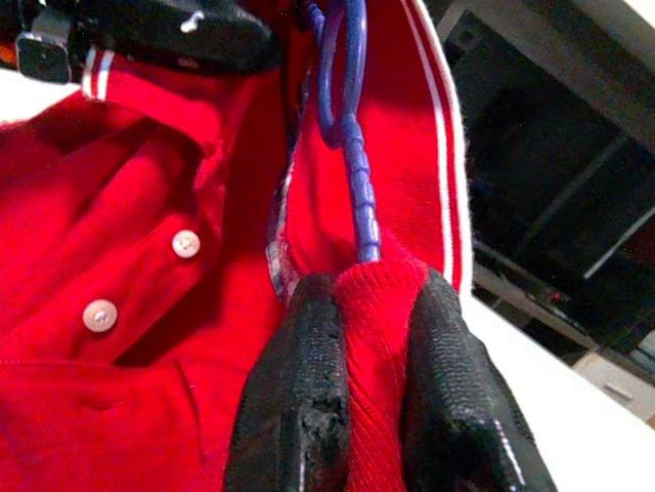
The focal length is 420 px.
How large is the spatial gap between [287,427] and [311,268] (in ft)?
0.203

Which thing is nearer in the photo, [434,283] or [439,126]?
[434,283]

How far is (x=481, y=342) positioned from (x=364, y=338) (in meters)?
0.018

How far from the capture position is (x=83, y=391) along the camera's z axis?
0.466 ft

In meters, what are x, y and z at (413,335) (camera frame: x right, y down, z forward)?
(0.014, 0.015, 0.066)

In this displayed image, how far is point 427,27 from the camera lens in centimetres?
11.5

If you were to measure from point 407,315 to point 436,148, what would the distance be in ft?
0.193

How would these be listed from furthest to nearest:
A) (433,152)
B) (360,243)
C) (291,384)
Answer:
(433,152) > (360,243) > (291,384)

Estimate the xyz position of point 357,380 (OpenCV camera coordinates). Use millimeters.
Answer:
(5, 22, 65)

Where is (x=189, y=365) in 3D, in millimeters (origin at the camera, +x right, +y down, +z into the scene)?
(-55, 49, 164)

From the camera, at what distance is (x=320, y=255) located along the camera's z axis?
0.369 feet

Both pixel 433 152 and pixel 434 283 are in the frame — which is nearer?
pixel 434 283

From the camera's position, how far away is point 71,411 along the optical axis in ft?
0.453

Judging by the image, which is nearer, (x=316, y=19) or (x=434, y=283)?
(x=434, y=283)

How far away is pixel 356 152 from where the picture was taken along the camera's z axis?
0.097 m

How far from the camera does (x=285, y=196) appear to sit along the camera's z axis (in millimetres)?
132

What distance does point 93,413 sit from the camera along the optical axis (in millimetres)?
141

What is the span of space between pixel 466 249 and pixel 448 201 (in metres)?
0.013

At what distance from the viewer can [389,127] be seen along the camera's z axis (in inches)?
4.65

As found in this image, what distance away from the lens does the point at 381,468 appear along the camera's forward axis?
0.061 m

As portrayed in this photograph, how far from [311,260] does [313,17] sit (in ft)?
0.265

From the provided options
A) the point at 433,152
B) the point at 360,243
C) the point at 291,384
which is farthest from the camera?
the point at 433,152

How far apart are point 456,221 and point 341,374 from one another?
0.191ft
